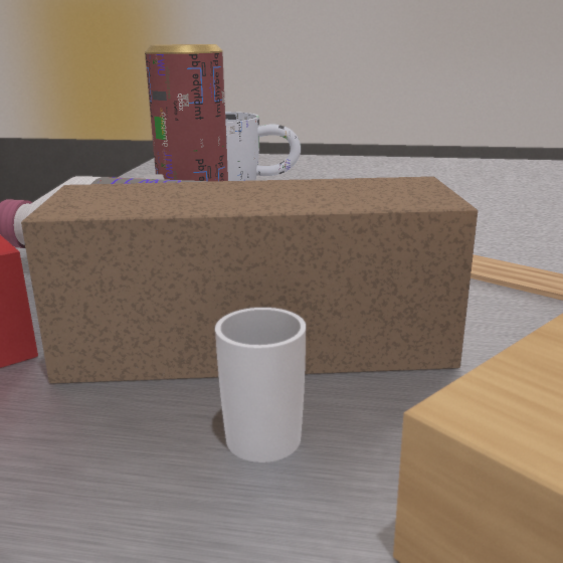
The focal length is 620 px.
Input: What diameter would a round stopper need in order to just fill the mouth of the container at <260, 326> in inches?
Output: 1.1 in
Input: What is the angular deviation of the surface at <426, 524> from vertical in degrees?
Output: 0 deg
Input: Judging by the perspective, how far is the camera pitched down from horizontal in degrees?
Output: 22 deg
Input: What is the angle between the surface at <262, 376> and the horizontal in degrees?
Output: 89 deg
